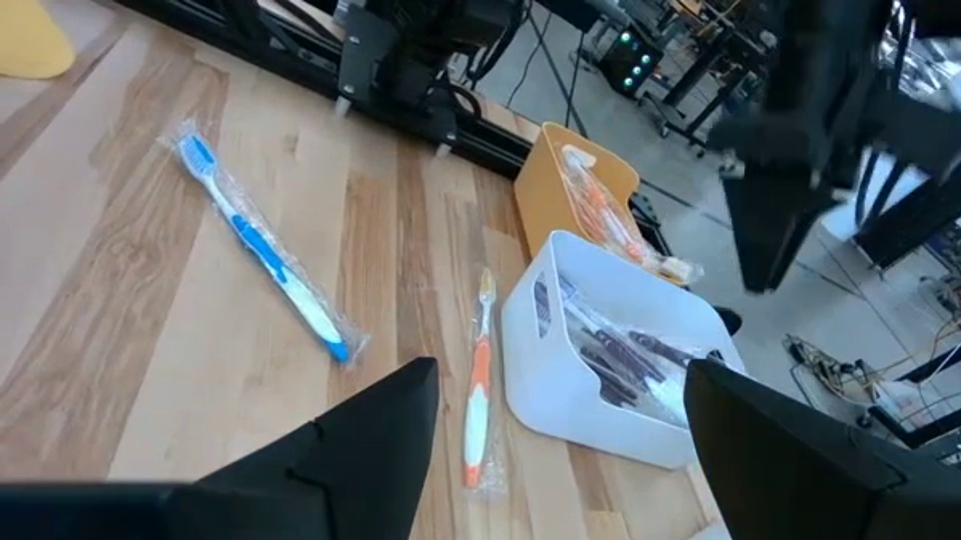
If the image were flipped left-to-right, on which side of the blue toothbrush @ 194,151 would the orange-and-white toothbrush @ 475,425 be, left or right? left
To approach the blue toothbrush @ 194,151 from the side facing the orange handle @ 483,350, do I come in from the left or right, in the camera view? right
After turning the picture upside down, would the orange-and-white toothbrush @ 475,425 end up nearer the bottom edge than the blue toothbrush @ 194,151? no
